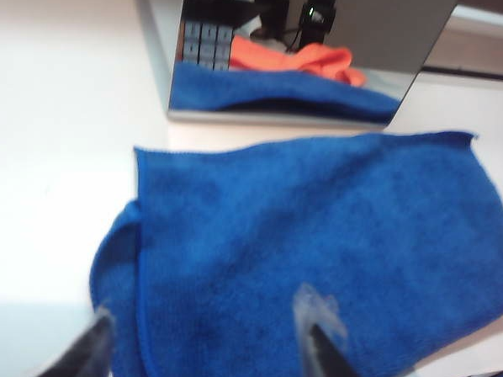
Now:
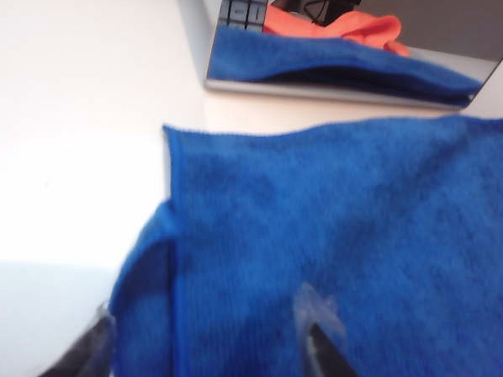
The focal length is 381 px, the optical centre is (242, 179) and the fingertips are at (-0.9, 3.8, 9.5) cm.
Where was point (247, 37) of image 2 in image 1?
[207, 75]
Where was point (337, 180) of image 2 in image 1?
[265, 183]
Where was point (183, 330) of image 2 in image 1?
[144, 283]
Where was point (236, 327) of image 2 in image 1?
[181, 281]
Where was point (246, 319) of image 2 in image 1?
[188, 275]
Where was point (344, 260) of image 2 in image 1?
[268, 239]
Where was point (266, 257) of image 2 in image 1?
[208, 237]
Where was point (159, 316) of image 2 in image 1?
[127, 276]
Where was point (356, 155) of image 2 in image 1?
[281, 165]
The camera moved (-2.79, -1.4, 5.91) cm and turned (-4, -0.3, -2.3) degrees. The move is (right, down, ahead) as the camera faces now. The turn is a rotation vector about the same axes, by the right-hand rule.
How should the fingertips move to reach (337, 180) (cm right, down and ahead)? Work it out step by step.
In image 1: (265, 183)
Lens distortion: small
Without the rotation = (265, 183) rotated by (4, 0.3, 2.3) degrees = (267, 157)
Disparity in x = 267 - 337 = -70 px
Pixels from centre = 267 - 242 = 25 px
Depth = (focal length * move right - pixels from centre * move ahead) / disparity = (381 * (-2.79) - 25 * 5.91) / (-70) = (-1062.99 - 147.75) / (-70) = -1210.74 / (-70) = 17.3 cm
Right of the camera = (x - centre x) * depth / focal length = (337 - 242) * 17.3 / 381 = 4.3 cm
Down from the camera = (y - centre y) * depth / focal length = (180 - 179) * 17.3 / 381 = 0.0 cm
From the fingertips = (right, down, depth) - fingertips = (4.3, 0.0, 17.3) - (-0.9, 3.8, 9.5) = (5.2, -3.8, 7.8) cm
Is that point where the fingertips would close? no
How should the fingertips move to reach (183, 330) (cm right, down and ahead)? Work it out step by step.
In image 1: (144, 283)
Lens distortion: small
Without the rotation = (144, 283) rotated by (4, 0.3, 2.3) degrees = (144, 251)
Disparity in y = 251 - 330 = -79 px
Pixels from centre = 251 - 179 = 72 px
Depth = (focal length * move down - pixels from centre * move ahead) / disparity = (381 * (-1.4) - 72 * 5.91) / (-79) = (-533.4 - 425.52) / (-79) = -958.92 / (-79) = 12.1 cm
Right of the camera = (x - centre x) * depth / focal length = (183 - 242) * 12.1 / 381 = -1.9 cm
Down from the camera = (y - centre y) * depth / focal length = (330 - 179) * 12.1 / 381 = 4.8 cm
From the fingertips = (right, down, depth) - fingertips = (-1.9, 4.8, 12.1) - (-0.9, 3.8, 9.5) = (-1.0, 1.0, 2.6) cm
Is that point where the fingertips would close? no
